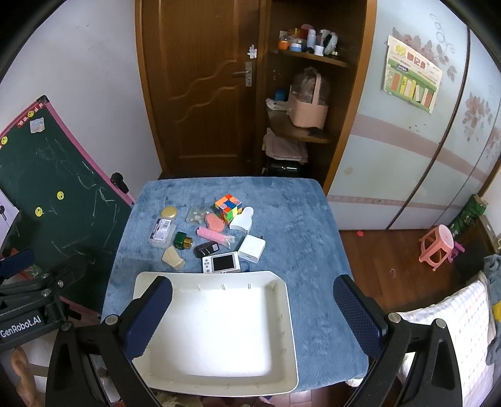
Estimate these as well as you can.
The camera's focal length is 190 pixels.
How wide is the white charger block @ 251,249, for grasping purposes?
Answer: Around 55 mm, I'd say.
How far does the camera sit from the green chalkboard?
Answer: I'd say 495 mm.
What depth does the camera see the white charger block @ 251,249 at?
Answer: About 466 mm from the camera.
